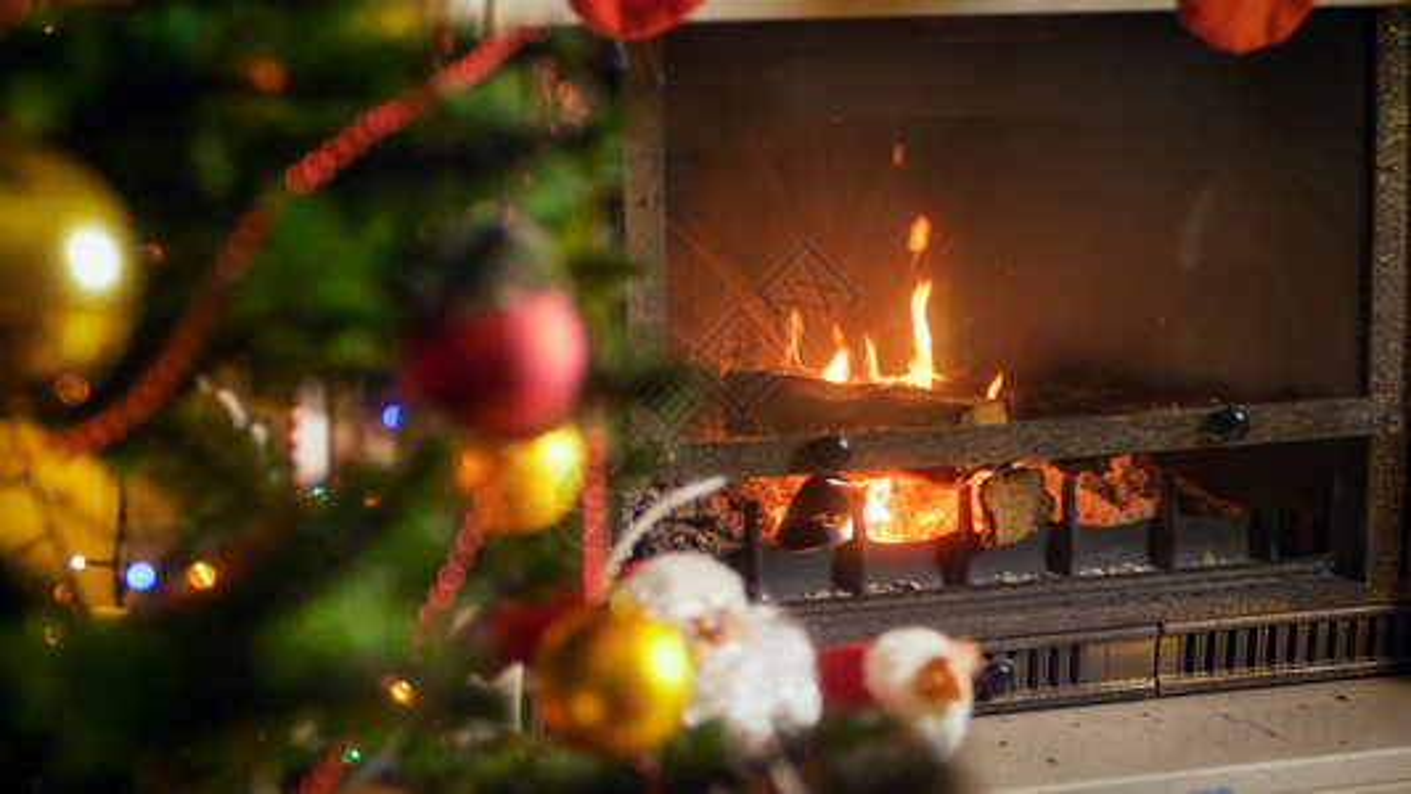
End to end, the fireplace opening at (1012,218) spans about 45.6 cm.
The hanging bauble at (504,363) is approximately 7.2 cm in width.
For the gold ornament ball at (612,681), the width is 6.2 cm.
